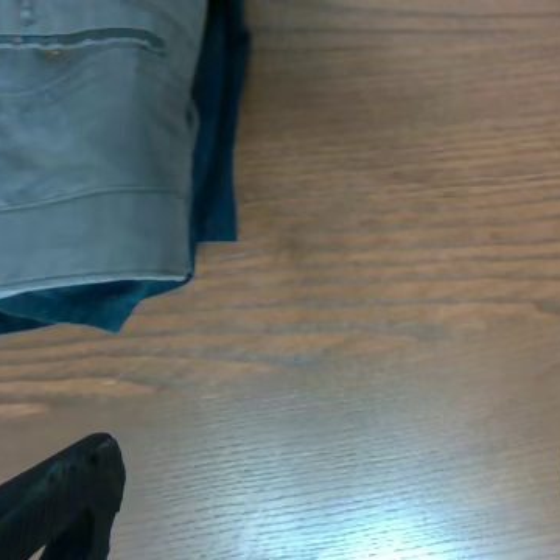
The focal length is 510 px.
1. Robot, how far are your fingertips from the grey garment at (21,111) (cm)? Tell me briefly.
Around 21.3cm to the grey garment.
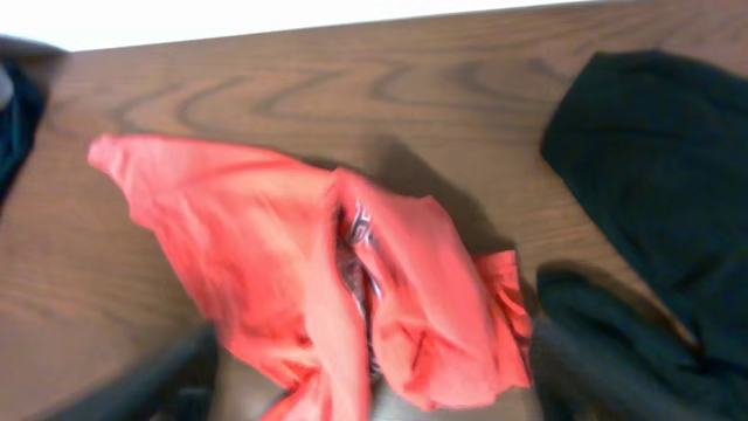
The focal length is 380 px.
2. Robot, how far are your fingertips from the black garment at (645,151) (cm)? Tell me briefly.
Around 35.0cm to the black garment at (645,151).
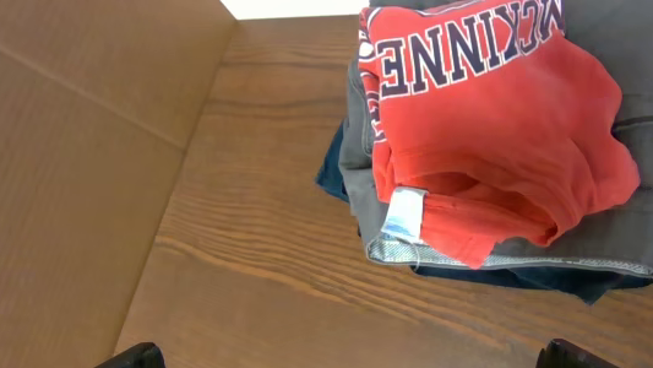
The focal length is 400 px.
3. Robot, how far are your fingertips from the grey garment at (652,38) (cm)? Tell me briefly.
Around 31.1cm to the grey garment at (652,38).
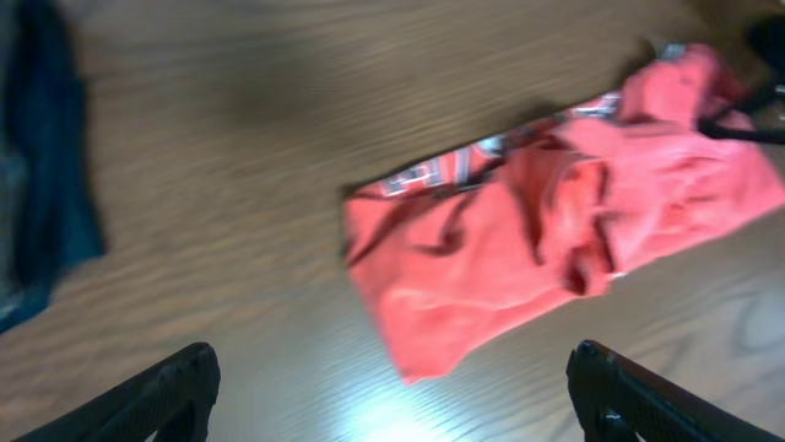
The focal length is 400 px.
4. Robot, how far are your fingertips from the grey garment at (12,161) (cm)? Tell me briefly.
Around 27.1cm to the grey garment at (12,161).
